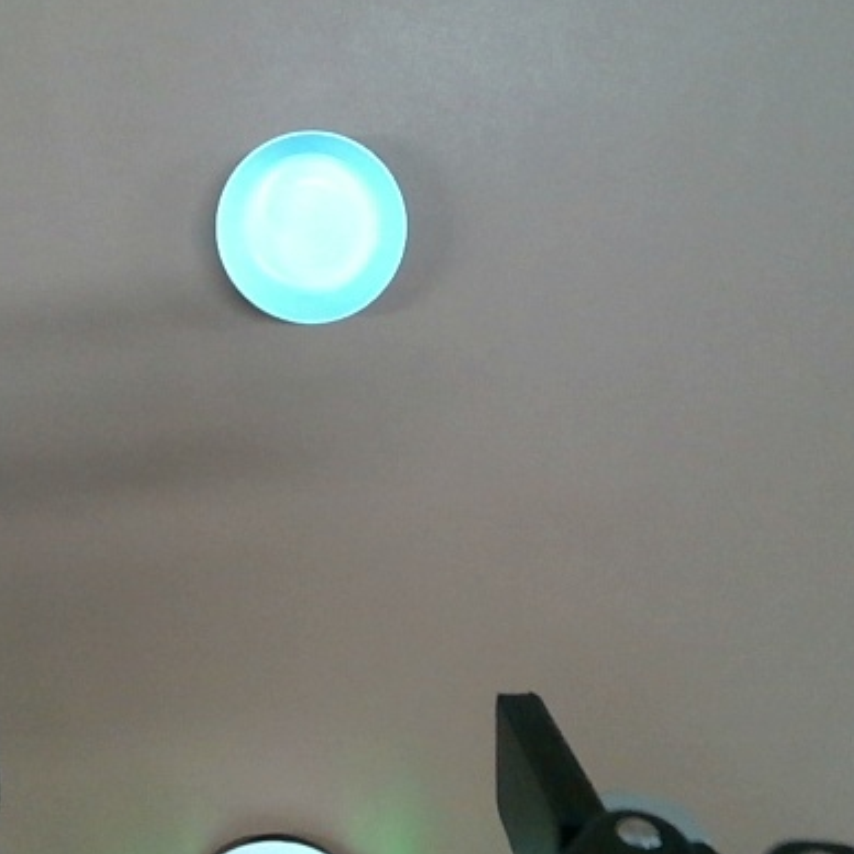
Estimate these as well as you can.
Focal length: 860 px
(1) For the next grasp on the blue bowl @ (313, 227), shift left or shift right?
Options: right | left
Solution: right
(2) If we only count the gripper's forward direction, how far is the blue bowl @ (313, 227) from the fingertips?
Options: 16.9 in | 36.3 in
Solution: 16.9 in
